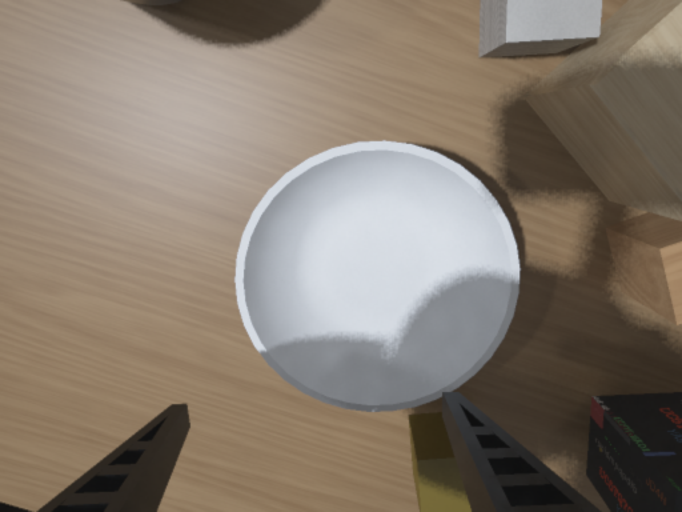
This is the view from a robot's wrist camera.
My hand camera: how far up or down to the spot at (524,163) from my aim? I need it in metres. A rough figure will do.
0.06 m up in the wrist view.
Before grasping the cube seen at (434,466), what lateral and vertical alignment move is needed? I need it in metres. A rough figure will do.
Shift 0.05 m right and 0.05 m down.
In the direction the fingers point, how far is the block seen at (536,26) ahead of the jaws? I need it in metres. A rough figure will do.
Estimated 0.04 m.
How much reach is still needed along the approach axis to get level with the bowl seen at (377,276)? I need it in metres. A rough figure will do.
Roughly 0.07 m.
